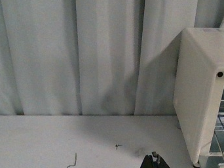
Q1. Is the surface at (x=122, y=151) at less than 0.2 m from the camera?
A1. no

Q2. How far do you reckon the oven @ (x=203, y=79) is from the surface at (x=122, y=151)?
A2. Best guess: 0.211 m.

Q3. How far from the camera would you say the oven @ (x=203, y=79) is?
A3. The depth is 0.371 m.

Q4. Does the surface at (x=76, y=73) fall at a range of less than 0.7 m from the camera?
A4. yes

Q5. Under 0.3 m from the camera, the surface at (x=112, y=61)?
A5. no

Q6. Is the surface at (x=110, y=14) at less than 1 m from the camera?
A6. yes

